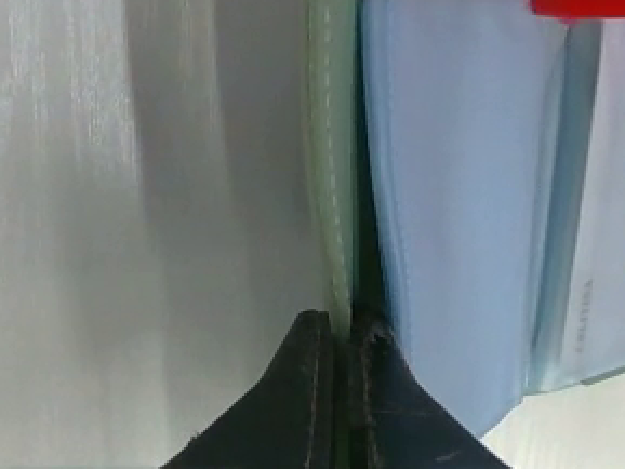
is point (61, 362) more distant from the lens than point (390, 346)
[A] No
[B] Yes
[B] Yes
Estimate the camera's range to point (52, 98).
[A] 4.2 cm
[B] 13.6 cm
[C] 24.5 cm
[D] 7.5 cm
[B] 13.6 cm
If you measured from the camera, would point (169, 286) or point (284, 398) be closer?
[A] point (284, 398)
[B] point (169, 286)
[A] point (284, 398)
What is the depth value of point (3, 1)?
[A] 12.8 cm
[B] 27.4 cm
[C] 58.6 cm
[A] 12.8 cm
